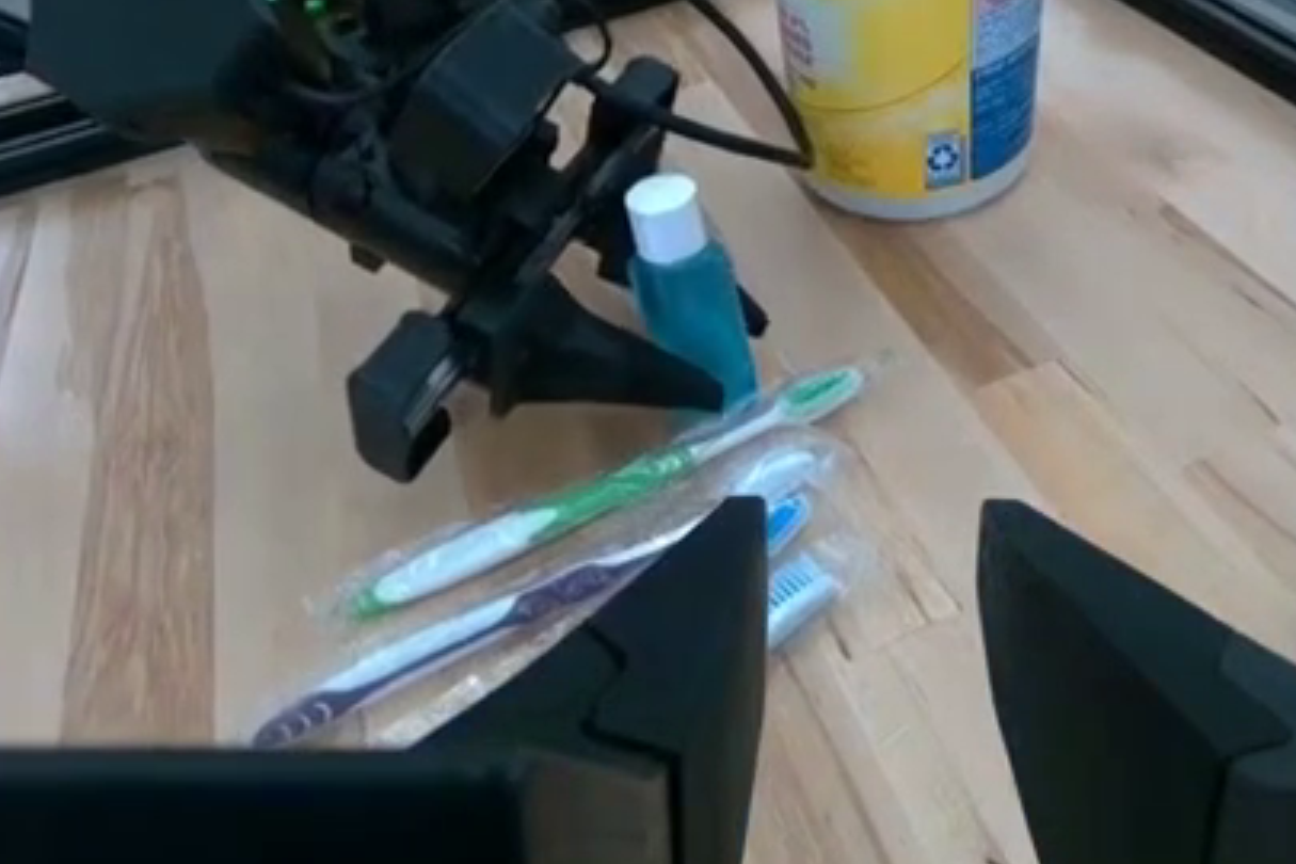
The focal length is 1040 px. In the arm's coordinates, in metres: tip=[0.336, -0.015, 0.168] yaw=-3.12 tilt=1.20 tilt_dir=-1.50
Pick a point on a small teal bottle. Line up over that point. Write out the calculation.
Small teal bottle: at (686, 289)
Where the gripper would land: below the image
Offset right in the image ~ -0.054 m
Offset up in the image ~ 0.198 m
Image right, in the arm's axes = (cos(yaw), sin(yaw)) = (cos(-3.12), sin(-3.12)) = (-1.000, -0.022)
Image up, in the arm's axes = (-sin(yaw), cos(yaw)) = (0.022, -1.000)
Move = offset right * image right + offset up * image up = -0.054 * (-1.000, -0.022) + 0.198 * (0.022, -1.000) = (0.058, -0.197) m
New position = tip + move = (0.336, -0.015) + (0.058, -0.197) = (0.394, -0.212) m
Length of the move = sqrt(0.058**2 + (-0.197)**2) = 0.205 m
Lined up already (within 0.02 m)? 0.205 >= 0.02, so no
